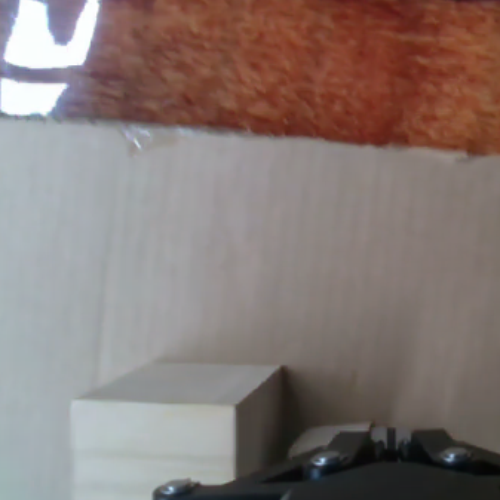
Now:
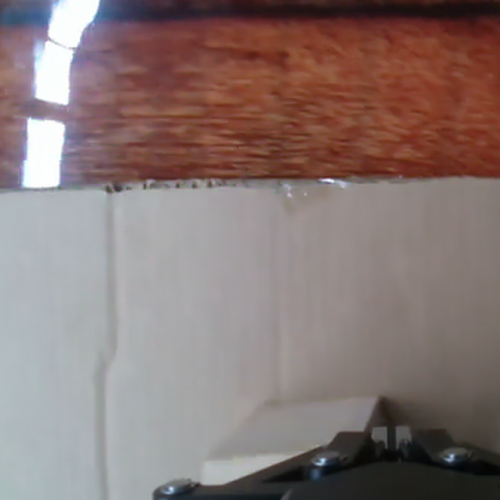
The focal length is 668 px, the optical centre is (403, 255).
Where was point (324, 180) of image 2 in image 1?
[174, 127]
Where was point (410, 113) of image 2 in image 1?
[269, 70]
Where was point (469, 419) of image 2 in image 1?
[293, 389]
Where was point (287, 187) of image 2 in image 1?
[134, 131]
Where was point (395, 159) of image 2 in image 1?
[249, 114]
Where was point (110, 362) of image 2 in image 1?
out of view
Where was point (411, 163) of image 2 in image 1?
[264, 120]
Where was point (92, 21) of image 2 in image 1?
out of view
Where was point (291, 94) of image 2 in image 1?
[152, 38]
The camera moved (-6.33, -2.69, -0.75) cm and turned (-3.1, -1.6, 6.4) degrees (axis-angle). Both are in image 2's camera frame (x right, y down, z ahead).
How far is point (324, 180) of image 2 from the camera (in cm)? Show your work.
Same point in image 1: (174, 127)
Lens distortion: small
With the camera's turn undone = (174, 127) rotated by (3.1, 1.6, -6.4) degrees = (177, 116)
Disparity in x = 177 − 324 = -147 px
Pixels from centre = 177 − 403 = -226 px
Depth = (focal length × move right − pixels from centre × move ahead) ÷ disparity = (668 × (-6.33) − (-226) × (-0.75)) ÷ (-147) = (-4228.44 − 169.5) ÷ (-147) = -4397.94 ÷ (-147) = 29.9 cm
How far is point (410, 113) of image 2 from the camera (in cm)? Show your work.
Same point in image 1: (269, 70)
Lens distortion: small
With the camera's turn undone = (269, 70) rotated by (3.1, 1.6, -6.4) degrees = (264, 47)
Disparity in x = 264 − 410 = -146 px
Pixels from centre = 264 − 403 = -139 px
Depth = (focal length × move right − pixels from centre × move ahead) ÷ disparity = (668 × (-6.33) − (-139) × (-0.75)) ÷ (-146) = (-4228.44 − 104.25) ÷ (-146) = -4332.69 ÷ (-146) = 29.7 cm
